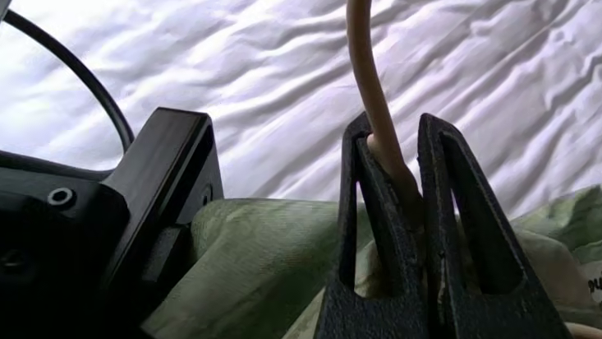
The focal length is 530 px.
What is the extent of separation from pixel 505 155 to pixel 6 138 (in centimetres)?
50.9

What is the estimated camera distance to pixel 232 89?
572 millimetres

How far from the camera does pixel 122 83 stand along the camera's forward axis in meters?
0.588

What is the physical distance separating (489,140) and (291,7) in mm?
262

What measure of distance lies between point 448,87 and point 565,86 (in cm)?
12.5

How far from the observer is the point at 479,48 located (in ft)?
1.811

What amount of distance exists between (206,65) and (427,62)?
238mm

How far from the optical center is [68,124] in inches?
22.82

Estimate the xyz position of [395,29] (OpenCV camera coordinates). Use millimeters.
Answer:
(105, -155, 573)

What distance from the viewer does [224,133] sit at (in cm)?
55.5

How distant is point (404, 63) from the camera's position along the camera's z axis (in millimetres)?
559

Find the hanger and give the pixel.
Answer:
[365, 18]

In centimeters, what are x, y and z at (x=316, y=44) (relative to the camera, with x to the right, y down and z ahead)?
(1.8, -13.7, 57.9)

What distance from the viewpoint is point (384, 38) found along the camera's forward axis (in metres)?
0.573

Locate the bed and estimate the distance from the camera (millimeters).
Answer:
(578, 18), 549 millimeters

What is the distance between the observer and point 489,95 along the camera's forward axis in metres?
0.535
